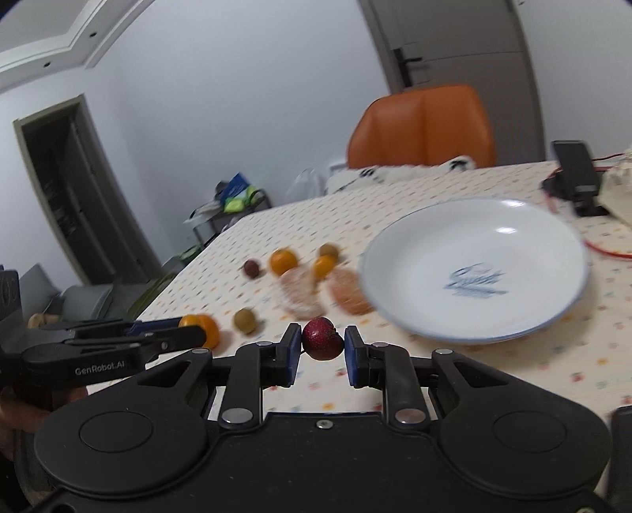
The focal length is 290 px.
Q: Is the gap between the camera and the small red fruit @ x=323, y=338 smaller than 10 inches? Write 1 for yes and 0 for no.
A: 1
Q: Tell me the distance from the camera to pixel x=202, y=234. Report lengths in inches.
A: 88.2 inches.
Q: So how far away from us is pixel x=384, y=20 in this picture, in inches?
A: 47.3 inches.
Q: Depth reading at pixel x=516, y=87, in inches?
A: 46.6 inches.
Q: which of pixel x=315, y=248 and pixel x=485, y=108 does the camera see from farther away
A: Pixel x=485, y=108.
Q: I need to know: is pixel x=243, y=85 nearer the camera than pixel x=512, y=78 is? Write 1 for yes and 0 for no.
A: 0
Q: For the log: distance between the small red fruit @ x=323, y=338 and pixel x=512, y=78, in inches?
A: 71.5 inches.
